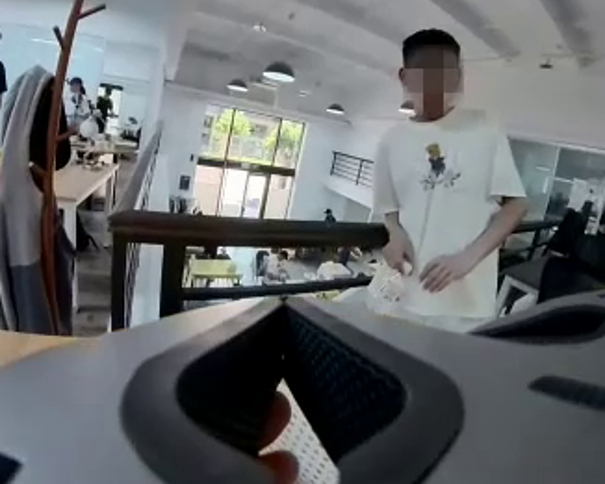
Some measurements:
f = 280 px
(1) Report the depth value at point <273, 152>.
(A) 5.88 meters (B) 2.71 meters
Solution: (A) 5.88 meters
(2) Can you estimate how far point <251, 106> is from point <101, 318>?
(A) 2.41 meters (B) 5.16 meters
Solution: (B) 5.16 meters
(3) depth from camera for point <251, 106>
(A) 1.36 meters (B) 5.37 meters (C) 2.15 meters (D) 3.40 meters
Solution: (B) 5.37 meters
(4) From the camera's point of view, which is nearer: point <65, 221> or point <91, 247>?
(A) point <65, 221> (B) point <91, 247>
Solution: (A) point <65, 221>
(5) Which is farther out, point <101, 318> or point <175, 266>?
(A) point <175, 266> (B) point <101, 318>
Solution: (B) point <101, 318>
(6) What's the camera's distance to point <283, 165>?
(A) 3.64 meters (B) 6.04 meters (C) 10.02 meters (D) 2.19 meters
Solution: (B) 6.04 meters
